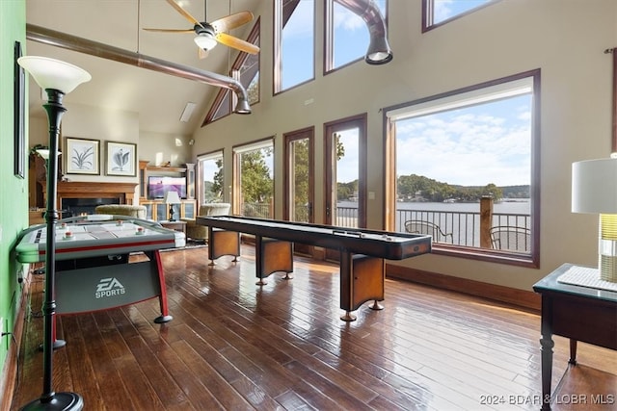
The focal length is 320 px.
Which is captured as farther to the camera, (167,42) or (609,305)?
(167,42)

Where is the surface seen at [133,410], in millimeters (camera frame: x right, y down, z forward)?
(-938, 1100, 1726)

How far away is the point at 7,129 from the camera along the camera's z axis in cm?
205

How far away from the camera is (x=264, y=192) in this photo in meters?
7.47

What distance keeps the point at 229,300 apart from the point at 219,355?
122 cm

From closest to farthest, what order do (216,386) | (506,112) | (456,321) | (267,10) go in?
(216,386)
(456,321)
(506,112)
(267,10)

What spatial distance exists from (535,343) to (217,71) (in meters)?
8.85

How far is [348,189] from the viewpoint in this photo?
5.45 meters

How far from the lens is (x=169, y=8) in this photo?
22.0ft

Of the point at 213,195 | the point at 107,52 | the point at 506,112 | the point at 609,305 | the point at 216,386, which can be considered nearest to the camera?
the point at 609,305

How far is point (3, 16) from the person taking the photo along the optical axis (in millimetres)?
1912

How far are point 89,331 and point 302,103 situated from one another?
193 inches

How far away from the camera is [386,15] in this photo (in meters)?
4.68

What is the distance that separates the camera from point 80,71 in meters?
1.72

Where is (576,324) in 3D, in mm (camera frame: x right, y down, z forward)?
(1287, 575, 1550)

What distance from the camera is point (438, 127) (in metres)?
4.44

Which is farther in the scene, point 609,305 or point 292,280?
point 292,280

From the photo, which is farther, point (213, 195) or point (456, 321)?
point (213, 195)

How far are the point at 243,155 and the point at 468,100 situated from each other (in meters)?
5.62

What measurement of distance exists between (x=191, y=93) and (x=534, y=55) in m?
8.22

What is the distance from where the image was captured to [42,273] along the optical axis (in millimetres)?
4609

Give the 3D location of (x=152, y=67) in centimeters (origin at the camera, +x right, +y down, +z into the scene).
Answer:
(-295, -261, 610)

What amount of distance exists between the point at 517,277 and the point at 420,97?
8.14ft
